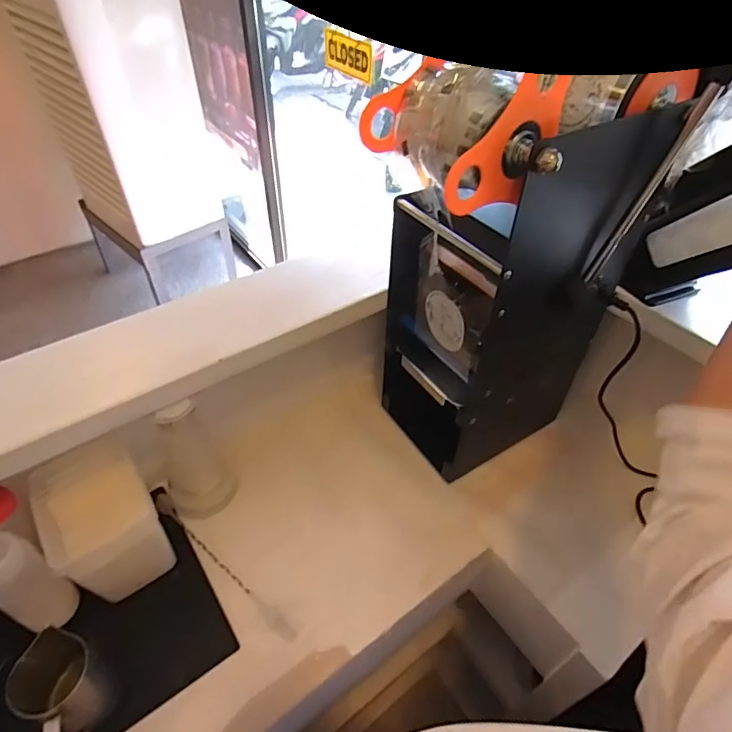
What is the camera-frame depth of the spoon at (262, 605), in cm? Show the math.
Edge pixels: (152, 490), (294, 640)
Actual size across the line of sight ≈ 30.4 cm
Apparent size = √((294 - 152)² + (640 - 490)²) = 207 px
Focal length ≈ 470 px
Depth = focal length · actual size / apparent size = 470 · 30.4 / 207 = 69.0 cm
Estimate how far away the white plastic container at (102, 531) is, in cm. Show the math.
Edge pixels: (65, 454), (128, 597)
Actual size across the line of sight ≈ 21.3 cm
Apparent size = √((128 - 65)² + (597 - 454)²) = 156 px
Depth = focal length · actual size / apparent size = 470 · 21.3 / 156 = 64.2 cm
